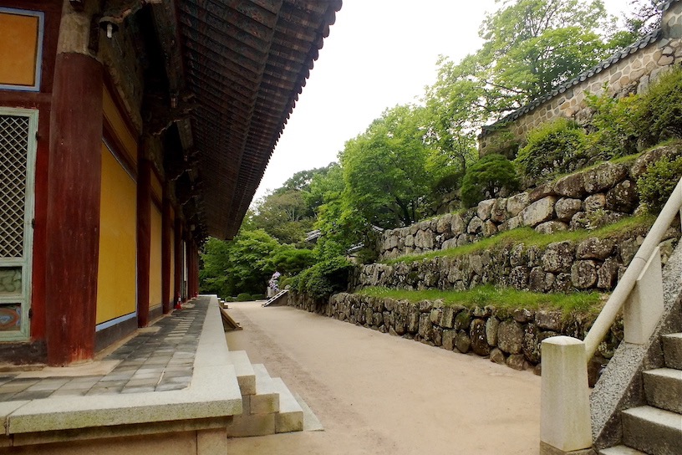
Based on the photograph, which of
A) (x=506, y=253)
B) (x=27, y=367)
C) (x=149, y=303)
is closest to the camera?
(x=27, y=367)

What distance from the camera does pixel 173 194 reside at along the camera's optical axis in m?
9.80

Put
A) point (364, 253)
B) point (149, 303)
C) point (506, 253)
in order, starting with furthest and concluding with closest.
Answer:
point (364, 253)
point (506, 253)
point (149, 303)

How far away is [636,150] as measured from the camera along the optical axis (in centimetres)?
742

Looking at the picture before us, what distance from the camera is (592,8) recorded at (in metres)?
16.9

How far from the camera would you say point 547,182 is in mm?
8734

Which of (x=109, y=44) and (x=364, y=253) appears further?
(x=364, y=253)

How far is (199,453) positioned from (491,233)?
9.00 m

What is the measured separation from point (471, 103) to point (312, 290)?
10.2 meters

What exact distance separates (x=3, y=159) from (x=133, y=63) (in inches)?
85.4

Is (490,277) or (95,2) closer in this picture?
(95,2)

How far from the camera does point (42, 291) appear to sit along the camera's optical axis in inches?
138

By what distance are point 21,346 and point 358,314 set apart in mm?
11961

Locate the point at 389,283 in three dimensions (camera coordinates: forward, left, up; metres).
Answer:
(14.14, -1.61, -1.89)

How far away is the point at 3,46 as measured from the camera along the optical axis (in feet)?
11.7

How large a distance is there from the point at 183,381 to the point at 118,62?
3.36 m

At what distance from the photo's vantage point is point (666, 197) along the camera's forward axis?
5.59 metres

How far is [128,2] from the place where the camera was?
3537mm

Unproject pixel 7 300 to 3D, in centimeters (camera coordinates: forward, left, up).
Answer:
(341, 269, -59)

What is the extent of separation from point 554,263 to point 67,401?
6970 mm

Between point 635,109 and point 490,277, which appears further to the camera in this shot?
point 490,277

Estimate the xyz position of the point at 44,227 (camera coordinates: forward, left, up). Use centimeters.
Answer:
(356, 249, 0)

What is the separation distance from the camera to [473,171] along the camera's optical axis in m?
11.7
